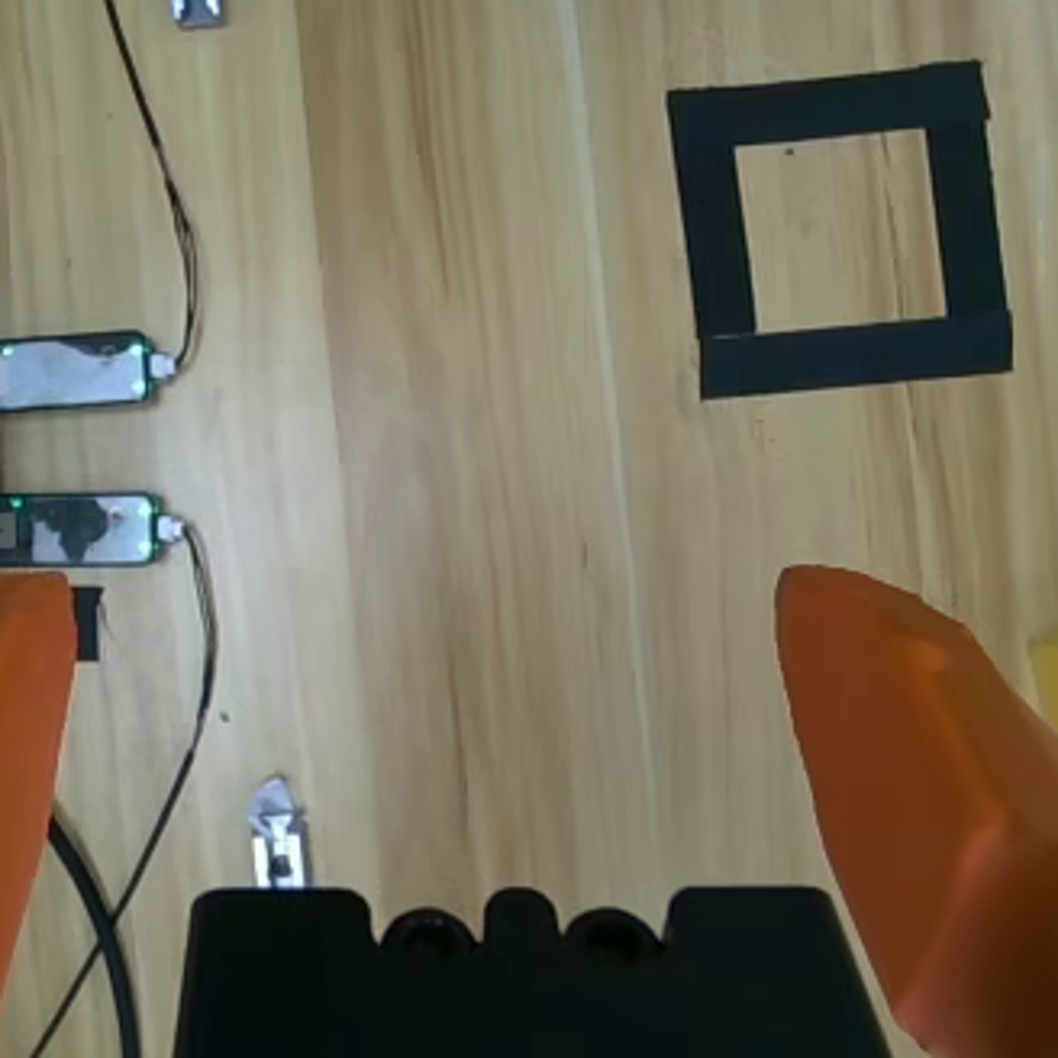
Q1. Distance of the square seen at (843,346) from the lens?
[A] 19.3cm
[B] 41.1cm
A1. B

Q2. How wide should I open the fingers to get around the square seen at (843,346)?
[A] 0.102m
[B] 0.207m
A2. A

